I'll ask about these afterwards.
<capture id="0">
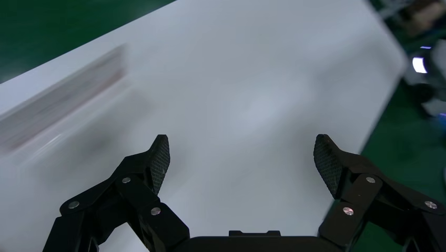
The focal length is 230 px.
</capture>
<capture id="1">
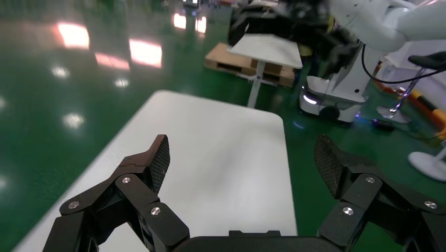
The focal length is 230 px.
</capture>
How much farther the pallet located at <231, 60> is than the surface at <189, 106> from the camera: 166.8 centimetres.
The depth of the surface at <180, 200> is 58.3 centimetres.
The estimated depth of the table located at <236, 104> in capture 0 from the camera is 48.2 centimetres.
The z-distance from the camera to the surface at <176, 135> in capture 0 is 41.0 centimetres.
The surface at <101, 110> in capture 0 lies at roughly 36.0 centimetres from the camera.
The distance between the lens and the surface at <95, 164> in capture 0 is 34.3 centimetres.
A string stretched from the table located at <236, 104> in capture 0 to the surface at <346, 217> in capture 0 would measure 40.9 centimetres.
